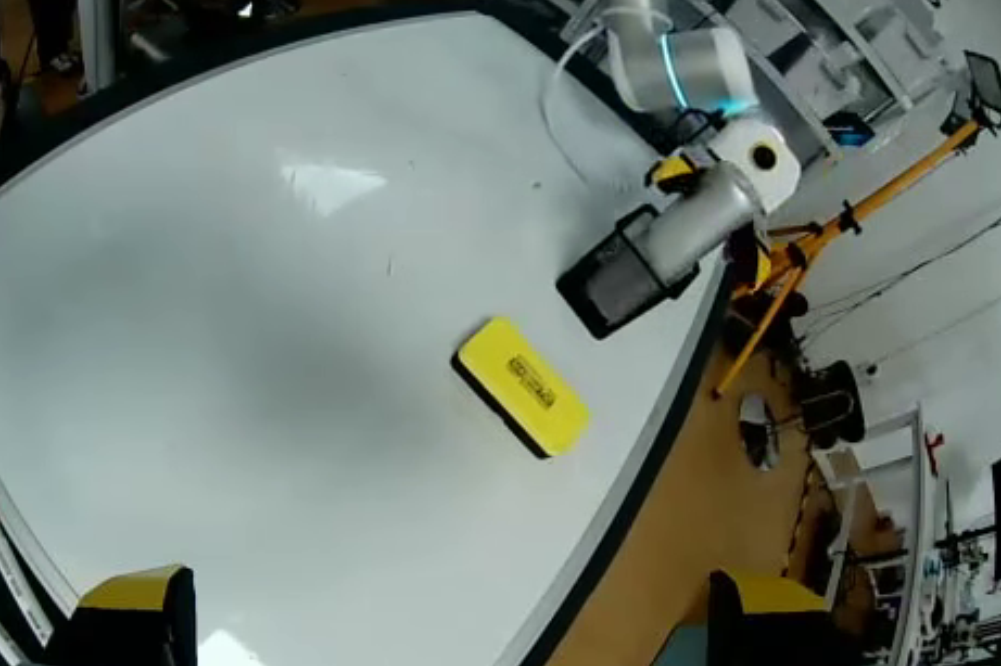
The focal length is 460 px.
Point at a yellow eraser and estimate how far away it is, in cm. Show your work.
Location: (496, 359)
Endpoints: (473, 335), (571, 442)
Size in pixels = √((571 − 473)² + (442 − 335)²) = 145 px
True size ≈ 10.9 cm
Depth = focal length × true size ÷ size in pixels = 460 × 10.9 ÷ 145 = 34.6 cm
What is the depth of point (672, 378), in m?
0.443
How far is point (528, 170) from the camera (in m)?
0.467
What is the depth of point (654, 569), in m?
1.313
